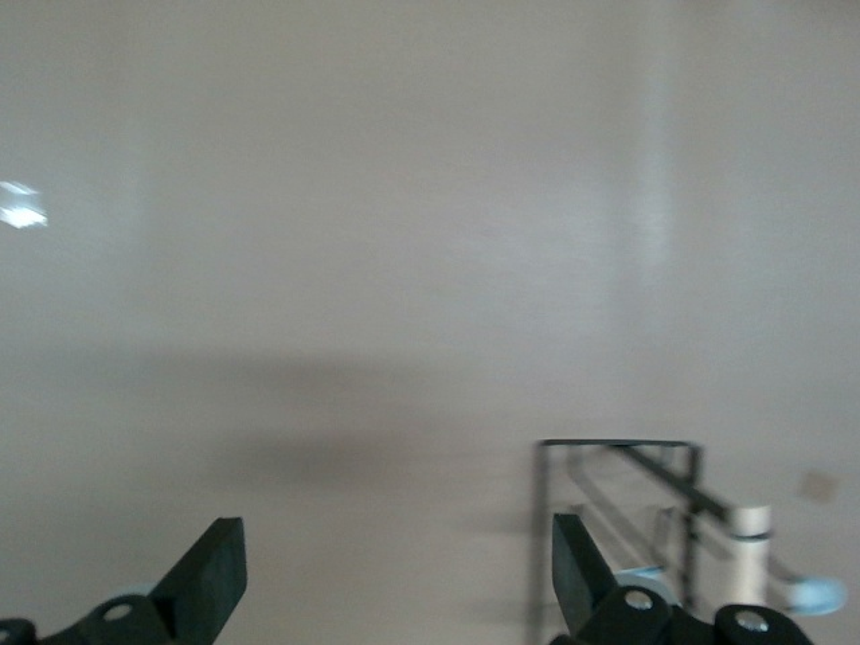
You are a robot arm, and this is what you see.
(1) from the fingertips, is the holder seen at column 645, row 516 under 40 cm away
Solution: Yes
